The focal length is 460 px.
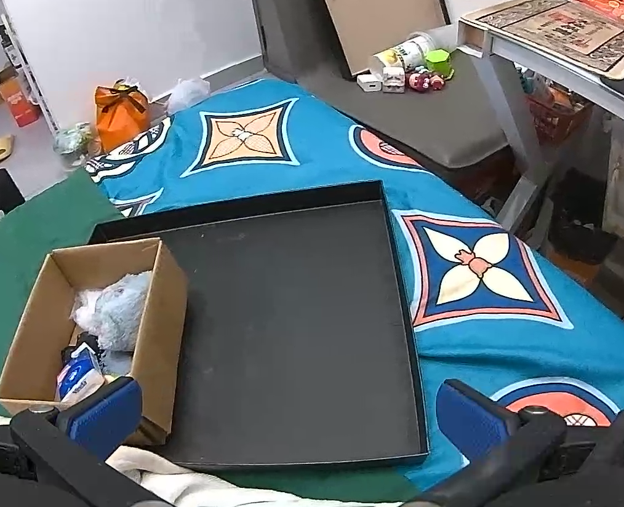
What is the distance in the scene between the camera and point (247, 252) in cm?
56.0

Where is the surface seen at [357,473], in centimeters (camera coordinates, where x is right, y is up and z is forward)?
(4.2, -19.2, 36.9)

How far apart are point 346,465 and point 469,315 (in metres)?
0.21

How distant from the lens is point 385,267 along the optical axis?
1.696ft

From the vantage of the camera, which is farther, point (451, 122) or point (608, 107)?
point (451, 122)

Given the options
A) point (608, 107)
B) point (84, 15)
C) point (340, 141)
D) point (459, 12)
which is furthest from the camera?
point (84, 15)

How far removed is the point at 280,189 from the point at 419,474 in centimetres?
42.0

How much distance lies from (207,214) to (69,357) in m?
0.26

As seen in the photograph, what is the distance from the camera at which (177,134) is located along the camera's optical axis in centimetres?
76.1

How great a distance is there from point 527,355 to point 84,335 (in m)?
0.48

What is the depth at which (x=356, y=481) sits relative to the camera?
14.35 inches

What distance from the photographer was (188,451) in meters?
0.40

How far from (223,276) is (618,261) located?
72.0 centimetres

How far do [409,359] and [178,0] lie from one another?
1587 millimetres

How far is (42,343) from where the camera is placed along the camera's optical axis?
0.43 metres

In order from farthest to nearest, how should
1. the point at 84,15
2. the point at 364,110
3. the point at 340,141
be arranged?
the point at 84,15 > the point at 364,110 > the point at 340,141

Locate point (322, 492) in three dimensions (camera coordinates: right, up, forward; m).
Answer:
(0.011, -0.207, 0.360)

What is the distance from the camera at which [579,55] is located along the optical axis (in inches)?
15.33

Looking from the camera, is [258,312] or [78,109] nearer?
[258,312]

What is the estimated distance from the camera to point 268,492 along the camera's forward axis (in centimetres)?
35.3

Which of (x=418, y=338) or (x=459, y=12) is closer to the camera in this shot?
(x=418, y=338)

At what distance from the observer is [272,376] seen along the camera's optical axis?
17.61 inches

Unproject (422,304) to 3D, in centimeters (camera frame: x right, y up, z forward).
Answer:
(12.0, -5.4, 48.4)
